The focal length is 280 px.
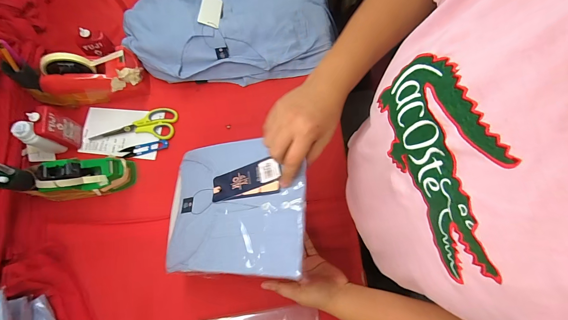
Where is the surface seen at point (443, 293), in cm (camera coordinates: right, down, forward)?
(15.0, 12.6, 26.3)

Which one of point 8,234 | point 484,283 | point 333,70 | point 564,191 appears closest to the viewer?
point 564,191

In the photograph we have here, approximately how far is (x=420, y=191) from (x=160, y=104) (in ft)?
1.86

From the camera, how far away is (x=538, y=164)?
179 millimetres

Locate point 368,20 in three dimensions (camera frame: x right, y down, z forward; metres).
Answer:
(0.114, -0.188, 0.376)

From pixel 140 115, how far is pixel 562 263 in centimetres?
69.3

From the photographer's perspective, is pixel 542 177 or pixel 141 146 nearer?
pixel 542 177

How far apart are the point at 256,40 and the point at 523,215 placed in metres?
0.59

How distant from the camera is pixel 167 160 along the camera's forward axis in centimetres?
60.1

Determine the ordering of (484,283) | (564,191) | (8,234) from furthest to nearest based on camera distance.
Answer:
(8,234)
(484,283)
(564,191)

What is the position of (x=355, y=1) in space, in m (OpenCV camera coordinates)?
(0.271, -0.604, 1.061)

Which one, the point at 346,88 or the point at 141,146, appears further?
the point at 141,146

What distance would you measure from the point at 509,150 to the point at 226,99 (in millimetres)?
542

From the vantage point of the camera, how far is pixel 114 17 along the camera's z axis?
69.5 cm

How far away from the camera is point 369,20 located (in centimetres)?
37.6

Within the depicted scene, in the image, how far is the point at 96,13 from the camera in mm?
691

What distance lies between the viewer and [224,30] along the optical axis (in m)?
0.62

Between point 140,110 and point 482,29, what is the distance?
0.63m

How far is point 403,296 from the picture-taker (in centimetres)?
41.7

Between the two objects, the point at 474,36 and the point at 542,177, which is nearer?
the point at 542,177

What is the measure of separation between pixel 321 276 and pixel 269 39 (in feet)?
1.69

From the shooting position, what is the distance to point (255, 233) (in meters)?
0.39

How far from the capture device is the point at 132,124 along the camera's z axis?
2.012 feet
